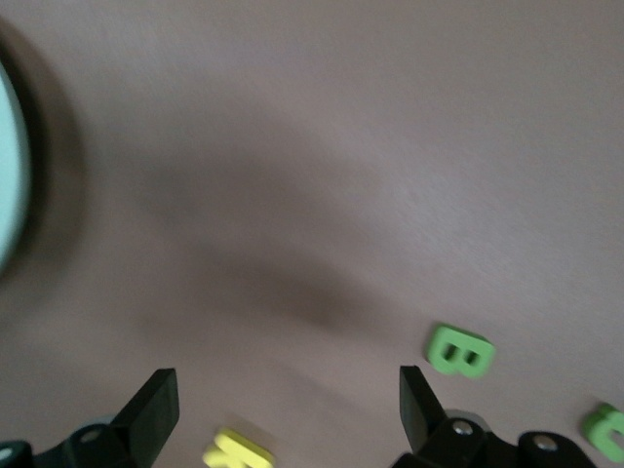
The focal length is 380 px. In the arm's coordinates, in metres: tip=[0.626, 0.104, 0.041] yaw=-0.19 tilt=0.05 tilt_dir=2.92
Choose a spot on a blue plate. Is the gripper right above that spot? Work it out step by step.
Blue plate: pixel (12, 221)
Spot straight below the gripper: (297, 334)
Offset right in the image ~ -0.148 m
Offset up in the image ~ 0.065 m
Image right, in the arm's axes = (cos(yaw), sin(yaw)) = (cos(-0.19), sin(-0.19)) = (0.982, -0.189)
Image up, in the arm's axes = (-sin(yaw), cos(yaw)) = (0.189, 0.982)
Move = offset right * image right + offset up * image up = -0.148 * (0.982, -0.189) + 0.065 * (0.189, 0.982) = (-0.133, 0.092) m
New position = tip + move = (0.626, 0.104) + (-0.133, 0.092) = (0.493, 0.196) m
Length of the move = sqrt((-0.133)**2 + 0.092**2) = 0.162 m
Lined up (within 0.02 m)? 0.162 >= 0.02, so no
